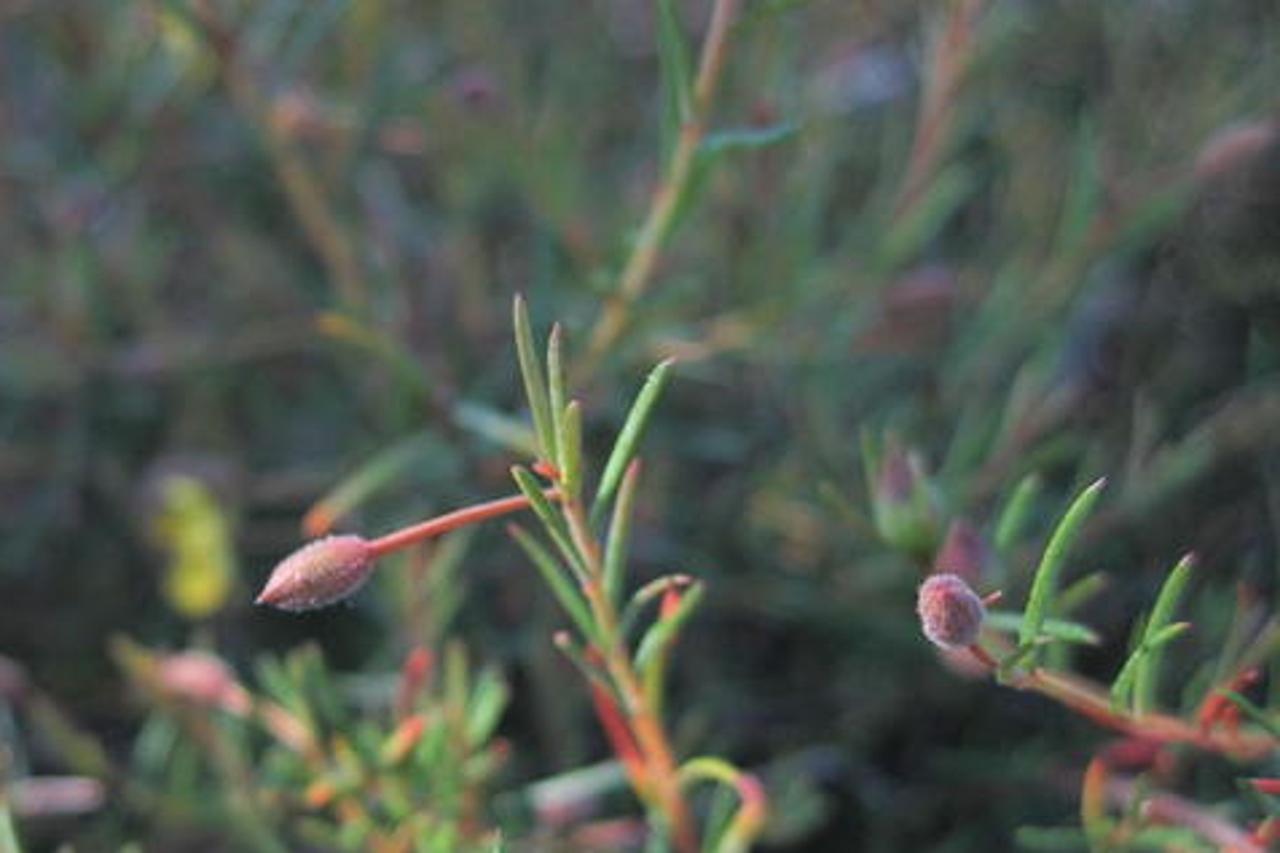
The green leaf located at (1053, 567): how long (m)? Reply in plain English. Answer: I make the green leaf located at (1053, 567) about 0.011 m.
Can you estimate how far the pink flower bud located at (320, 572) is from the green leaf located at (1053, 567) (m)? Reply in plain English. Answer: About 0.041 m.
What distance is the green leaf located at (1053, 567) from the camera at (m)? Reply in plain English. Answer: Looks like 0.139 m.
